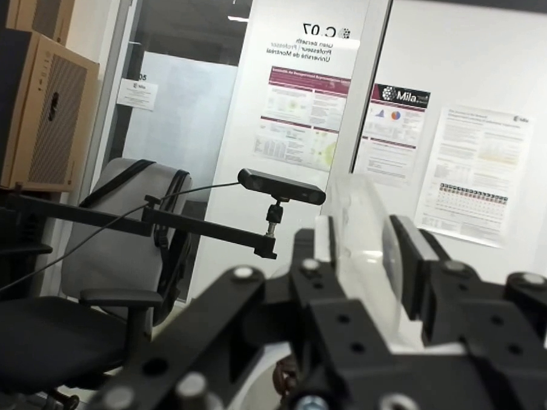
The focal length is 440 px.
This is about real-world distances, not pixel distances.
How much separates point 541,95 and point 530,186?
437mm

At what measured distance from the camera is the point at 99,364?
1258 mm

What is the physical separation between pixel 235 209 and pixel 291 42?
1.005 metres

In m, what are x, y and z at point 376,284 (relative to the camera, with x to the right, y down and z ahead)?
(0.033, 0.026, 0.143)

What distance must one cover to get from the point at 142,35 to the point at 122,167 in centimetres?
113.0

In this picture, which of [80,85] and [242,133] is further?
[242,133]

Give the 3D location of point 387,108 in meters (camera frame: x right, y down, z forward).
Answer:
(0.589, -0.497, 2.281)

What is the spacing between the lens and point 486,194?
2.175 metres

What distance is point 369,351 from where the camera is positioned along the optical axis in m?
0.088

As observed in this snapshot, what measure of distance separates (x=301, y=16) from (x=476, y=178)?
1285 millimetres

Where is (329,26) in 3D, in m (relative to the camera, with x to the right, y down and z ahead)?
(0.311, -0.987, 2.442)

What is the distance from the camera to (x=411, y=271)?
0.148 metres

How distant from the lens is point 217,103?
103.99 inches

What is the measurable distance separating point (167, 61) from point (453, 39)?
5.309 ft

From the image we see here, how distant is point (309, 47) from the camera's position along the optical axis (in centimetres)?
247.1

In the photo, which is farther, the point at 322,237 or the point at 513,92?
the point at 513,92

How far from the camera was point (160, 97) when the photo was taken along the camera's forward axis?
2715 mm

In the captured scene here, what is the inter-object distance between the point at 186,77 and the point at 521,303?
274.5cm

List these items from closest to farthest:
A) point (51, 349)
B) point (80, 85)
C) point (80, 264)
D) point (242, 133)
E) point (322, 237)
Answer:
1. point (322, 237)
2. point (51, 349)
3. point (80, 264)
4. point (80, 85)
5. point (242, 133)

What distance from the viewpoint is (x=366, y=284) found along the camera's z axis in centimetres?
14.3

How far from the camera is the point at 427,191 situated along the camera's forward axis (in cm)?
224.0

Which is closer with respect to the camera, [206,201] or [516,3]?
[516,3]

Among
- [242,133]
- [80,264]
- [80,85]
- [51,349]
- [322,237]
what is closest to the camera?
[322,237]
